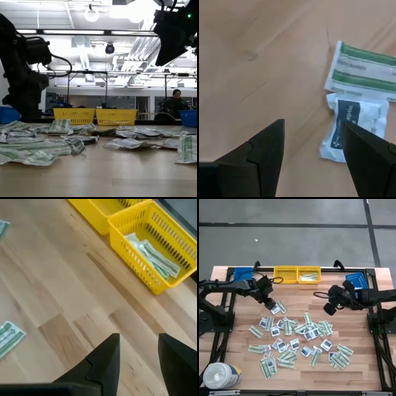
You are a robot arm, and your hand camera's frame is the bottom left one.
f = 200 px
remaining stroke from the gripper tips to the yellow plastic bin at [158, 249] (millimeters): 294
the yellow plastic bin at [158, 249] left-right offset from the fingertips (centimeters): right by 5.7
